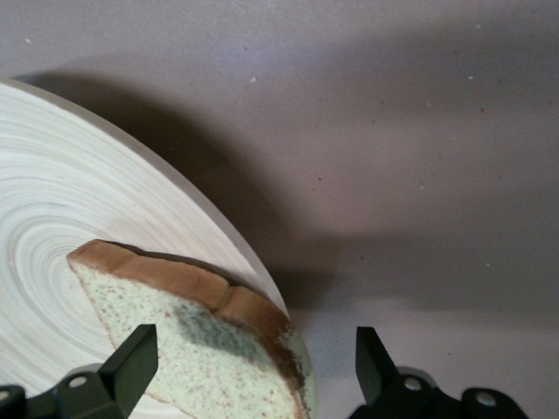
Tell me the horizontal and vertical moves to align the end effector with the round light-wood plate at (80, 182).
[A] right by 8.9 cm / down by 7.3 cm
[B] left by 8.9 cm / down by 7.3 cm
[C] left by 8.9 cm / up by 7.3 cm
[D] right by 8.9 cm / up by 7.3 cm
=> [C] left by 8.9 cm / up by 7.3 cm
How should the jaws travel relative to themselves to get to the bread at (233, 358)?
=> left by 1.1 cm / down by 0.4 cm / back by 1.5 cm
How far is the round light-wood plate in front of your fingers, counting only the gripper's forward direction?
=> 1.3 cm
